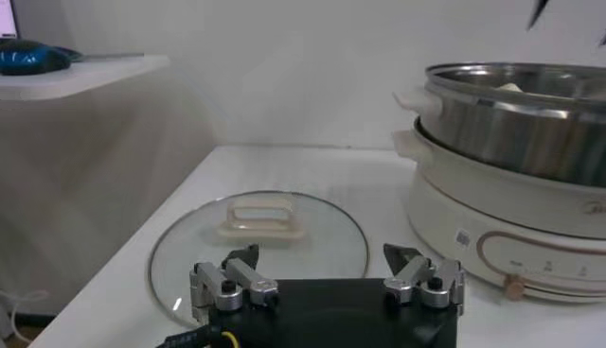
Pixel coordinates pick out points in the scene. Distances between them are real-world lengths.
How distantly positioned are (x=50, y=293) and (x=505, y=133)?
1.37 metres

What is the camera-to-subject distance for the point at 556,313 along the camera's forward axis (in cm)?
32.8

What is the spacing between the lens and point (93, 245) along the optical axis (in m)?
0.94

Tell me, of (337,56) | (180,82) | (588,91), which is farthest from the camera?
(180,82)

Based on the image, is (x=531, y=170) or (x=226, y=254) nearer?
(x=531, y=170)

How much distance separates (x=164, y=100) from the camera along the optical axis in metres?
0.73

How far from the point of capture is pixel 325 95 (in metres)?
0.70

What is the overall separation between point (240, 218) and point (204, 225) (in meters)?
0.08

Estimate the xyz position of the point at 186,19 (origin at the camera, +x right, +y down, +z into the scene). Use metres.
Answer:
(-0.252, -0.331, 0.649)

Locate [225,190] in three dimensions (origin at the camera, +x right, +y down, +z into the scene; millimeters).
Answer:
(-144, 24, 559)

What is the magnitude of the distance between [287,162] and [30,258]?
0.94 metres

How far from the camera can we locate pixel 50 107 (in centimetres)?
75.4

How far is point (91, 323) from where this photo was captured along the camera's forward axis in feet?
1.04

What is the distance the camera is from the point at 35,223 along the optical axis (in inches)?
35.95

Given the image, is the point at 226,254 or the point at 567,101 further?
the point at 226,254

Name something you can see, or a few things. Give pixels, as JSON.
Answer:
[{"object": "cover", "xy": [258, 241]}]

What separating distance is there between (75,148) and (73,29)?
0.961ft

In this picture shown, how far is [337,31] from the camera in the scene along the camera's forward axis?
0.64 m
